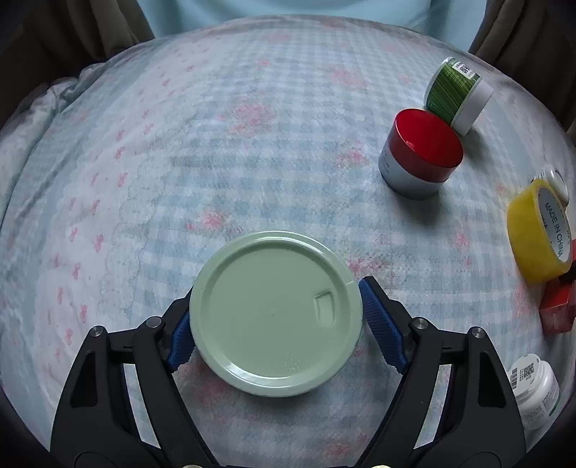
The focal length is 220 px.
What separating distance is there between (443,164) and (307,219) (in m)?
0.093

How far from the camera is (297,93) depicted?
0.184m

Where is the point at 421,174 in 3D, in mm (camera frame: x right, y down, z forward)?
(82, -29, 117)

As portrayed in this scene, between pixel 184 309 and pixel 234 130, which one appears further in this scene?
pixel 234 130

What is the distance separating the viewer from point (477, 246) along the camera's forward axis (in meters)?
0.118

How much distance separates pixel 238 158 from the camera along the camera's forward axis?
154 millimetres

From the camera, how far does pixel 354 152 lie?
15.3cm

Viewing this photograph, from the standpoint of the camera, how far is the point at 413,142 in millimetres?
112

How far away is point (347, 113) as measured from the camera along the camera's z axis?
171 mm

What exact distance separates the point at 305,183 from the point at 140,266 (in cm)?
12.5

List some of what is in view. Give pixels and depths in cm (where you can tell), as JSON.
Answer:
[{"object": "pill bottle", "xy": [536, 392]}, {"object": "tape roll", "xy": [540, 230]}, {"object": "red-lidded jar", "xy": [421, 155], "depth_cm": 10.8}, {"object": "pale green round jar", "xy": [275, 311], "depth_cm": 7.9}, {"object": "green-labelled jar", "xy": [457, 90], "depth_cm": 12.7}]

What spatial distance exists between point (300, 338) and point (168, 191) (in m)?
0.135

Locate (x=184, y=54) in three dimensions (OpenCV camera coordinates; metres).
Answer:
(-0.168, -0.270, 0.255)

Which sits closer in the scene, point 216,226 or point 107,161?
point 216,226

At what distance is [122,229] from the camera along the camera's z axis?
0.441 ft

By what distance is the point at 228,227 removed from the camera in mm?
133

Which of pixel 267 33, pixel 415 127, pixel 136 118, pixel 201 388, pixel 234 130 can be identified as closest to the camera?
pixel 201 388

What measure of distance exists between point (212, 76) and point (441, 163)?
24.6 centimetres
